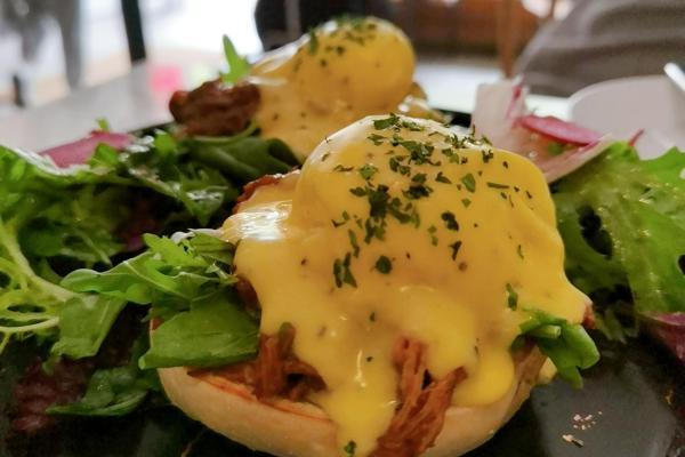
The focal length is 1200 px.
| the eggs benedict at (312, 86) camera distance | 39.1 cm. |
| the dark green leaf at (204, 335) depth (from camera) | 26.2 cm. |
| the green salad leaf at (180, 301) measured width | 3.3 cm. |
